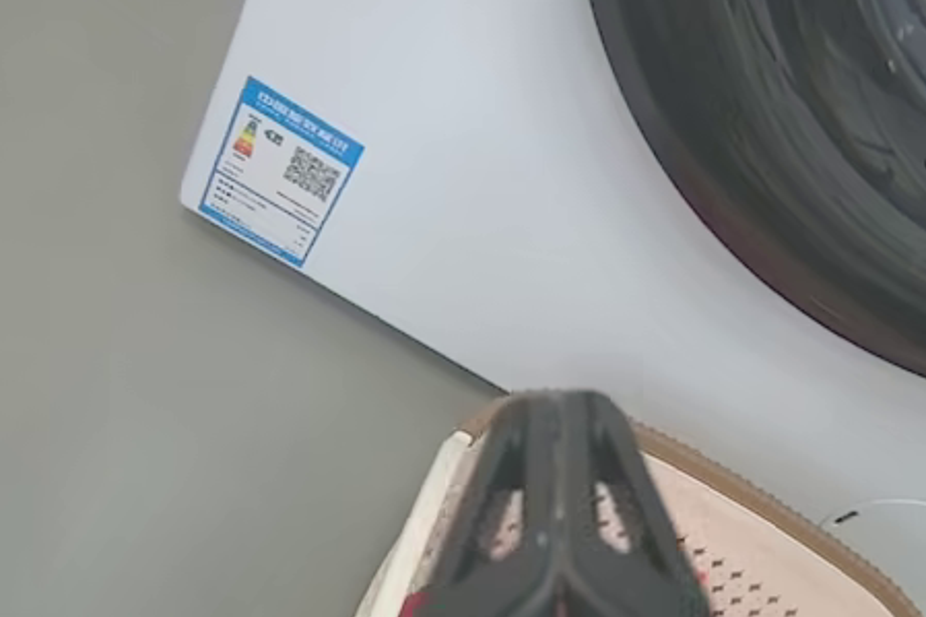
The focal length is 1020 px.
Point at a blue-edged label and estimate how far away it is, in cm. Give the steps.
Location: (289, 155)
Opposite edges: (222, 144), (333, 204)
Apparent span = √((333 − 222)² + (204 − 144)²) = 126 px
True span ≈ 7.7 cm
Distance from the camera = focal length × true span / apparent span = 1020 × 7.7 / 126 = 62.3 cm
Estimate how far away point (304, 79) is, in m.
0.578
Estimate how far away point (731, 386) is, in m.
0.637
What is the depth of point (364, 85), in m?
0.566
